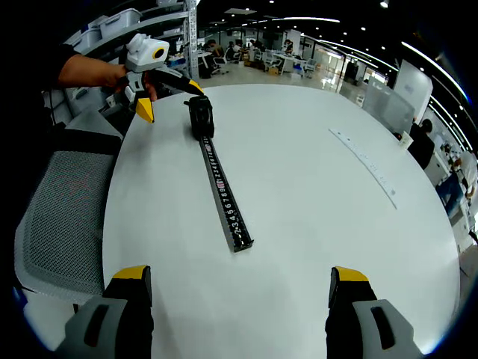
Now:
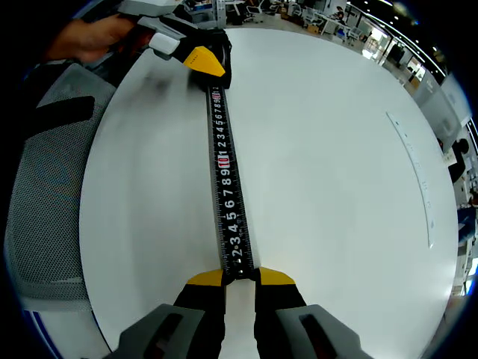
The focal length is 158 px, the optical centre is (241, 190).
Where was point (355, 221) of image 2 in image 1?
[310, 197]
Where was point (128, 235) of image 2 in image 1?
[153, 228]
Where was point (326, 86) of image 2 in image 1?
[277, 123]
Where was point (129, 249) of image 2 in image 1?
[154, 238]
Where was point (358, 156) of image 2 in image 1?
[304, 161]
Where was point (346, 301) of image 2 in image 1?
[326, 251]
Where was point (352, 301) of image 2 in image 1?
[331, 252]
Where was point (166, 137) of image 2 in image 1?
[177, 167]
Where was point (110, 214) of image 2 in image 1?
[136, 217]
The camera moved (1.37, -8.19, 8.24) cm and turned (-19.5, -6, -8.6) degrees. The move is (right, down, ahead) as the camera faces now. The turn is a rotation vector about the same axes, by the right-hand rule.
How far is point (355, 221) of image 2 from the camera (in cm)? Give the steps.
Match in image 1: (310, 197)
Lens distortion: too large to triangulate
Depth ≈ 13.7 cm
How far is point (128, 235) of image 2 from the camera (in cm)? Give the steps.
Match in image 1: (153, 228)
Lens distortion: too large to triangulate
Depth ≈ 13.2 cm
